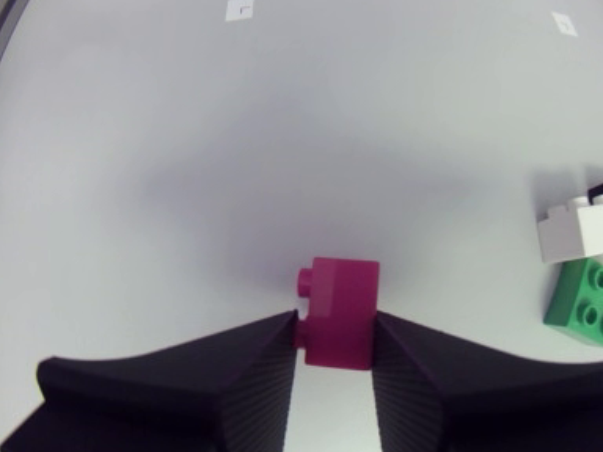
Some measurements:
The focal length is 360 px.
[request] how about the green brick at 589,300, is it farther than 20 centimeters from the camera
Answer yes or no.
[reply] No
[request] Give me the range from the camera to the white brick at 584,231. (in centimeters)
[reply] Approximately 10.2 centimeters.
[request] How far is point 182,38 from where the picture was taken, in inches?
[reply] Close to 6.6 inches.
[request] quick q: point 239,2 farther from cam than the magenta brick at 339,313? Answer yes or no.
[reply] Yes
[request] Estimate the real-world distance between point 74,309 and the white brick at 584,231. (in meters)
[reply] Approximately 0.225 meters.
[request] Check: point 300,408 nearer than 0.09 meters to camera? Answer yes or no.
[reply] No
